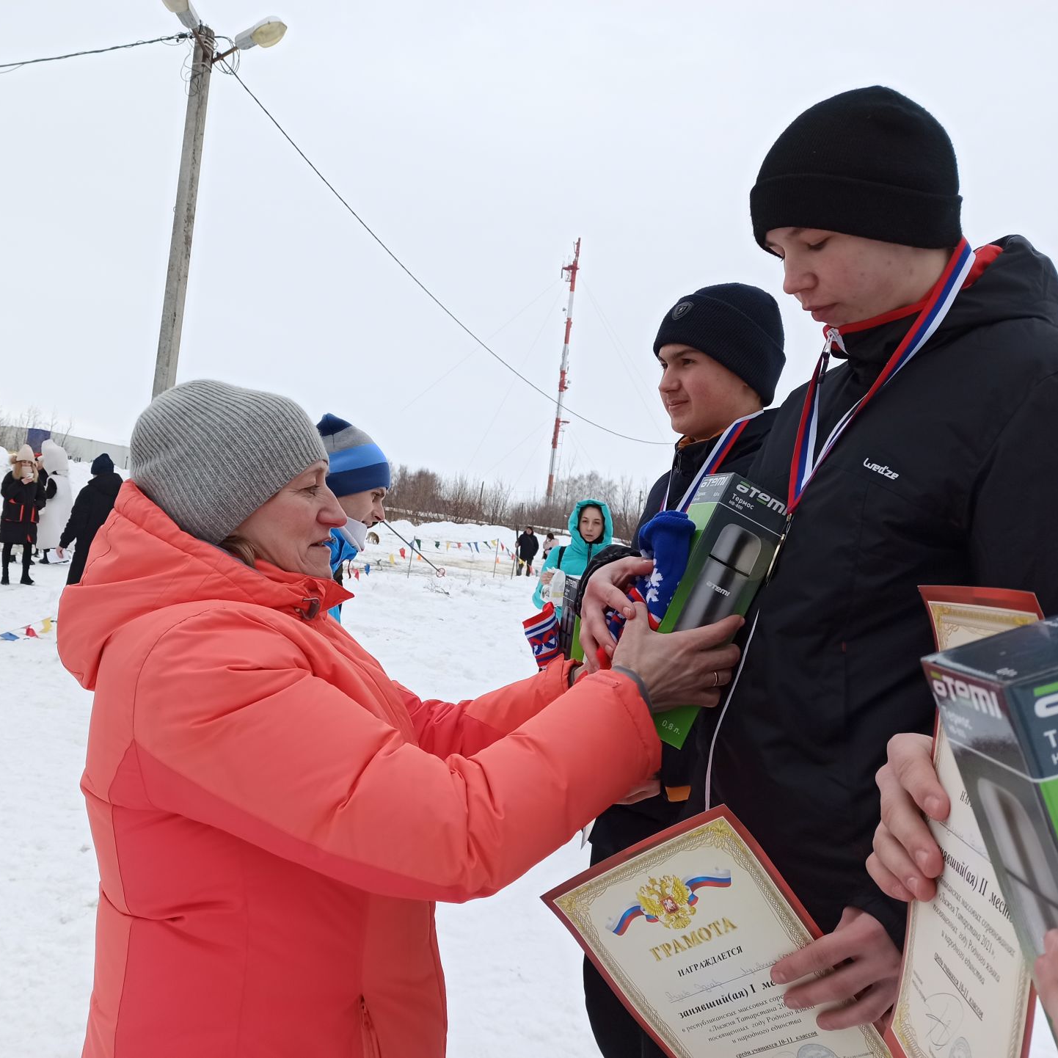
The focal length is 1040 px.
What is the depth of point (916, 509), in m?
0.978
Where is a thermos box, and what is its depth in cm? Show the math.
Location: (720, 566)
Edges: (664, 741), (748, 482)
Apparent span = √((748 − 664)² + (741 − 482)²) = 272 px
True span ≈ 27.5 cm
Depth = focal length × true span / apparent span = 1040 × 27.5 / 272 = 105.1 cm
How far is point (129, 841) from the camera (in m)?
1.090
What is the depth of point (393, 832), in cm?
100.2
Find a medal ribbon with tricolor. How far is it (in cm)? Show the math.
Location: (886, 375)
Edges: (787, 513), (971, 248)
Apparent span = √((971 − 787)² + (513 − 248)²) = 323 px
True span ≈ 32.1 cm
Depth = focal length × true span / apparent span = 1040 × 32.1 / 323 = 103.4 cm
